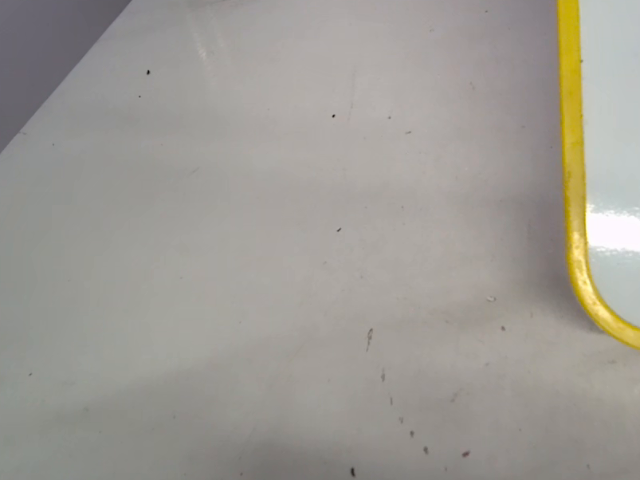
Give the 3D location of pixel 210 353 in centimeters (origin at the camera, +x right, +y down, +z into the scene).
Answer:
(-3.7, 3.6, 19.2)

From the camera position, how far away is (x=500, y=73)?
0.255 metres

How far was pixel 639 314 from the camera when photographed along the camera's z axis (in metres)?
0.141

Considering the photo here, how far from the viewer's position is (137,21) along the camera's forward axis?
1.142ft

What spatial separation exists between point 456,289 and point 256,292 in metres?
0.073

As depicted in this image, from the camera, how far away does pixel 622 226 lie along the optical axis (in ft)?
0.466

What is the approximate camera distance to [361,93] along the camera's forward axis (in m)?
0.264

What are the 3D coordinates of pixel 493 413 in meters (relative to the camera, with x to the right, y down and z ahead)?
(0.053, 0.049, 0.160)

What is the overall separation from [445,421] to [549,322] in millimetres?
47

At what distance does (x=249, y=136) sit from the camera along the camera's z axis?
260 mm

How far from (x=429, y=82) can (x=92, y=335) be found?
181 mm

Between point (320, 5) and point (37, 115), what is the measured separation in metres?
0.168

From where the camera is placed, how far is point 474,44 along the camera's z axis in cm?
27.4

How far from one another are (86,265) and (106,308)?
0.084 feet

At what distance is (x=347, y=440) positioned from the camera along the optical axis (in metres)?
0.164

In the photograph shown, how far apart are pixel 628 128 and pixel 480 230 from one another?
0.069 meters

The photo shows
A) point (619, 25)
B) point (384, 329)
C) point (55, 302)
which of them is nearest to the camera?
point (619, 25)

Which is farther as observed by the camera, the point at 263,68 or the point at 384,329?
the point at 263,68

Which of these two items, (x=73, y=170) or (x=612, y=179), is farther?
(x=73, y=170)

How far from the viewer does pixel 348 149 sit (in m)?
0.242

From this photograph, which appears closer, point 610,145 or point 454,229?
point 610,145

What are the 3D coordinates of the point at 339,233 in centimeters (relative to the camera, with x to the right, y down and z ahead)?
(0.9, -0.3, 21.3)

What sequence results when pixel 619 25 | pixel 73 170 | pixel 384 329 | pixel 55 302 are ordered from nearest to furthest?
pixel 619 25
pixel 384 329
pixel 55 302
pixel 73 170
